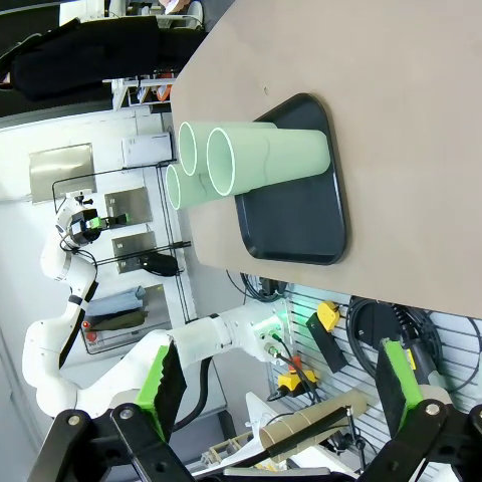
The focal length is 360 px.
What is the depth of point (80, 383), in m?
3.708
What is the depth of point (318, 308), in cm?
84.5
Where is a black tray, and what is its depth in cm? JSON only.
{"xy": [291, 221], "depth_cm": 62.5}
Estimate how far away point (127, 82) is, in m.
2.699
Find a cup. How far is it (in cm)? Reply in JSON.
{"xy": [248, 160], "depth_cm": 42.7}
